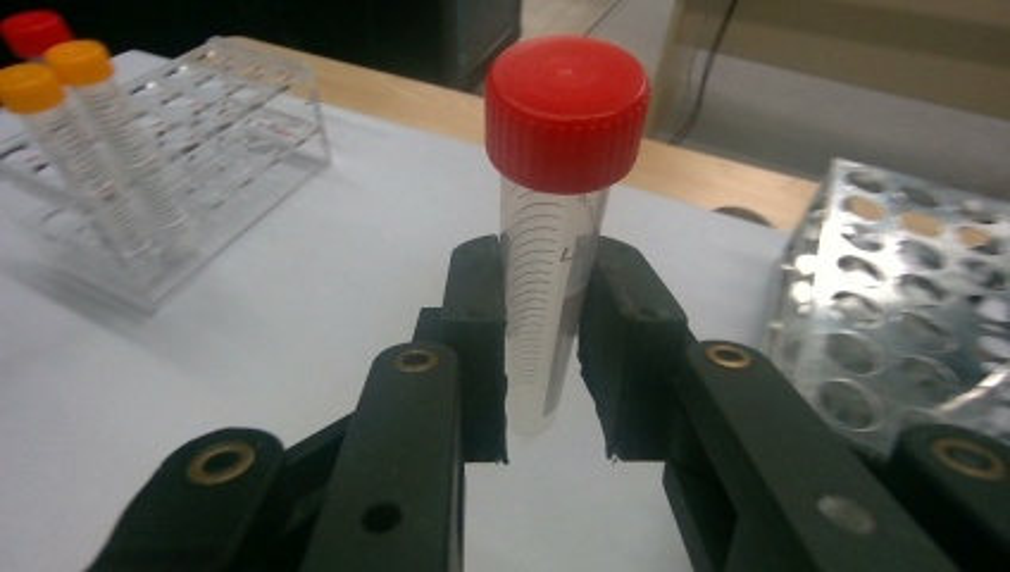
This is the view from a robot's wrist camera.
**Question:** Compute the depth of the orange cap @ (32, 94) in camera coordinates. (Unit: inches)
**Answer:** Around 7.7 in.

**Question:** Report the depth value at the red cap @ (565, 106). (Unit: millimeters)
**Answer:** 60 mm or so.

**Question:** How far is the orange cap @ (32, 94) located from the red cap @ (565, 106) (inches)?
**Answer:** Estimated: 9.4 in.

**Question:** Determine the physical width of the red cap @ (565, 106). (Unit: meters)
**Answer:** 0.019 m wide.

